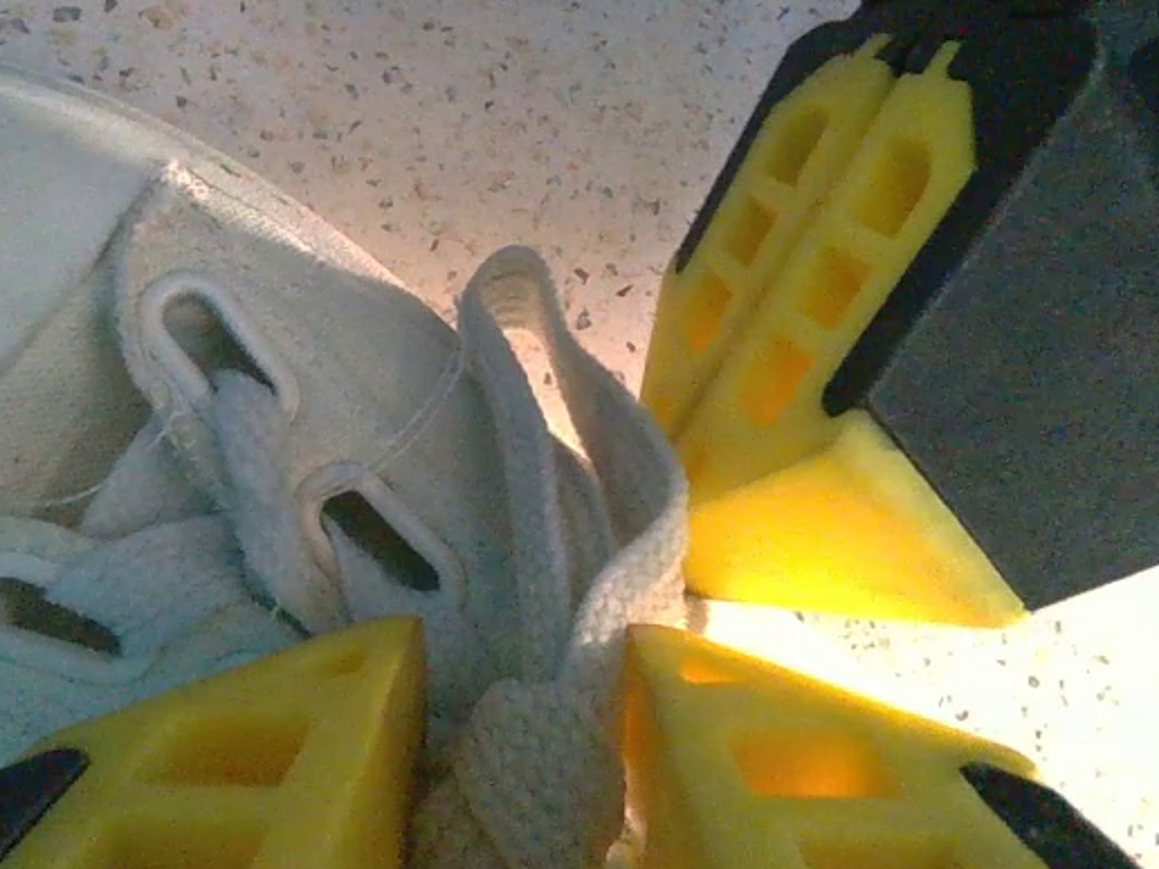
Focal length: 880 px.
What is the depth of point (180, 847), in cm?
6.0
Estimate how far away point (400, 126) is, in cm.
17.7
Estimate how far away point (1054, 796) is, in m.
0.060
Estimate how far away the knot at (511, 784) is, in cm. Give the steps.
Real size ≈ 1.8 cm
Opposite edges: (434, 784), (621, 784)
Size in pixels = 621 − 434 = 187 px
Depth = focal length × real size / size in pixels = 880 × 1.8 / 187 = 8.5 cm
